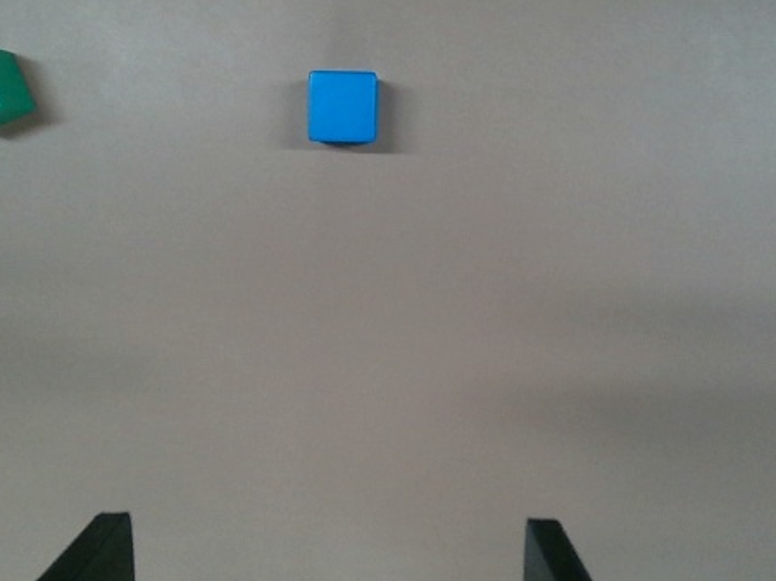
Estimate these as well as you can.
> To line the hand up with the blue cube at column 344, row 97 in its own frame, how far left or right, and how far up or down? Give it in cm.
left 1.2 centimetres, then up 16.1 centimetres
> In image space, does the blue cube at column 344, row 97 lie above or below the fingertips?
above
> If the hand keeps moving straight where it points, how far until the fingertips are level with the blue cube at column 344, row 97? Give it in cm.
about 33.4 centimetres
